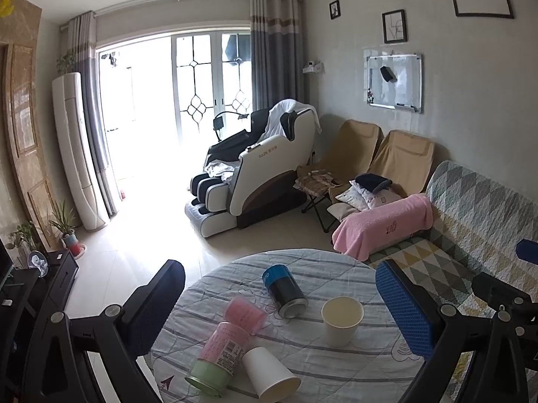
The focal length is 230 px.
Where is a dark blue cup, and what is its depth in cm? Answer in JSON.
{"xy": [284, 291], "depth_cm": 44.1}
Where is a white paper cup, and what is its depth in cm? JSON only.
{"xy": [342, 321], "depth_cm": 33.7}
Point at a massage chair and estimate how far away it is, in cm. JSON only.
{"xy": [261, 169], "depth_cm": 191.3}
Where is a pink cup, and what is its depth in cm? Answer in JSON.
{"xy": [244, 315], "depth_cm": 39.0}
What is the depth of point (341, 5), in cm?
171.3
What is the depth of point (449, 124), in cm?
115.0
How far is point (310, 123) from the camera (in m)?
2.164
